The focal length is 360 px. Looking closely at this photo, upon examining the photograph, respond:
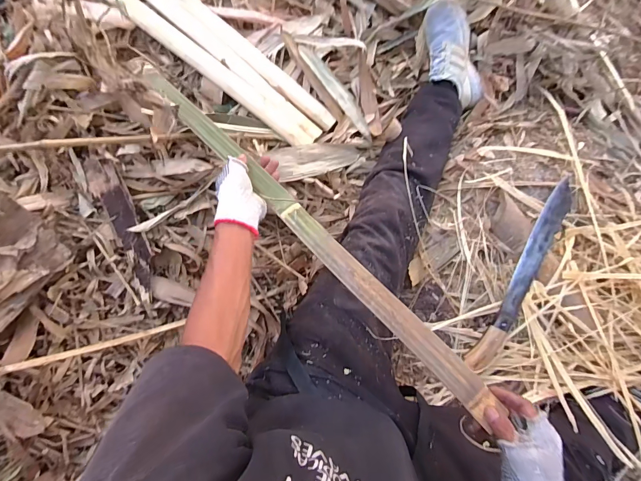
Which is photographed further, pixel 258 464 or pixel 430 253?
pixel 430 253

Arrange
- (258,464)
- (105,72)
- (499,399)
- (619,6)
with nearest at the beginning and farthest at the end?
(258,464), (499,399), (105,72), (619,6)

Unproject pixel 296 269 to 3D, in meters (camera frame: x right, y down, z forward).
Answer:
(-0.046, 0.055, 0.682)

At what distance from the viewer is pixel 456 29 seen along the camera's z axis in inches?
30.23

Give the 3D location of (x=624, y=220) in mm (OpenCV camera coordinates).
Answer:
(641, -42, 756)

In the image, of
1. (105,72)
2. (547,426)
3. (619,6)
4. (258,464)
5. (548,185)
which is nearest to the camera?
(258,464)

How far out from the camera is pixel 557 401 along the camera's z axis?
65.0cm

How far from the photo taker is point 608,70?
0.947 meters

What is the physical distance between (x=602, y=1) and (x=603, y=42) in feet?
0.954

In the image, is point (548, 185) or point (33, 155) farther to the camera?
point (548, 185)

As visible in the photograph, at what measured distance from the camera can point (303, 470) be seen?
27.9cm

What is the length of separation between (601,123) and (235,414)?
102.3 centimetres

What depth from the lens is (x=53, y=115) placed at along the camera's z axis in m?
0.619

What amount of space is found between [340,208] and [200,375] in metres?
0.485

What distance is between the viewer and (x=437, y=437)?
0.555m

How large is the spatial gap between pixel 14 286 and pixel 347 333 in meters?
0.508

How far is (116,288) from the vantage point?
63.6cm

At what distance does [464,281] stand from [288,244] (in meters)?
0.359

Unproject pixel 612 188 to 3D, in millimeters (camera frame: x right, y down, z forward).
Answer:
(637, -114, 783)

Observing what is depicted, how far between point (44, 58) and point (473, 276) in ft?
2.925

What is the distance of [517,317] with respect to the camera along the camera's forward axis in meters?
0.705

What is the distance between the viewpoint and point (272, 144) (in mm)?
743
